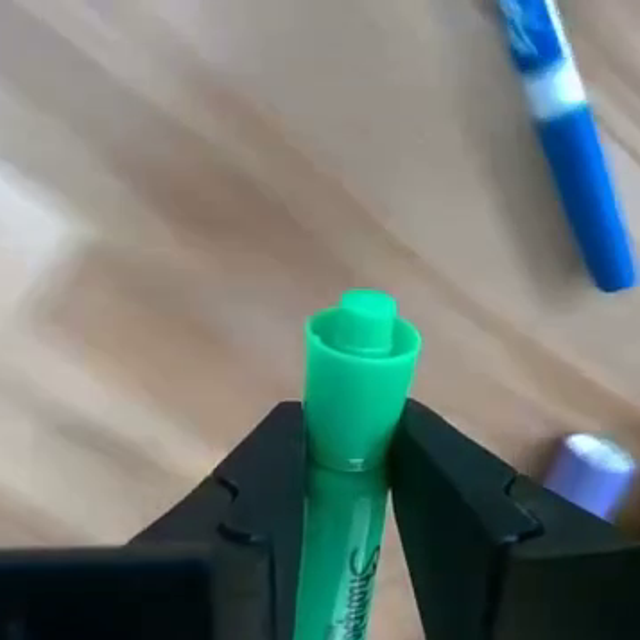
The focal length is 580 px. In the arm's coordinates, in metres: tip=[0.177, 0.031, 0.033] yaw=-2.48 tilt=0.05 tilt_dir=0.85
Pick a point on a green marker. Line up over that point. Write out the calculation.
Green marker: at (355, 384)
Spot straight below the gripper: (349, 421)
Offset right in the image ~ -0.001 m
Offset up in the image ~ 0.017 m
Image right, in the arm's axes = (cos(yaw), sin(yaw)) = (cos(-2.48), sin(-2.48)) = (-0.789, -0.614)
Image up, in the arm's axes = (-sin(yaw), cos(yaw)) = (0.614, -0.789)
Move = offset right * image right + offset up * image up = -0.001 * (-0.789, -0.614) + 0.017 * (0.614, -0.789) = (0.011, -0.013) m
New position = tip + move = (0.177, 0.031) + (0.011, -0.013) = (0.188, 0.018) m
Distance to move = sqrt(0.011**2 + (-0.013)**2) = 0.017 m
Lined up already (within 0.02 m)? 0.017 < 0.02, so yes
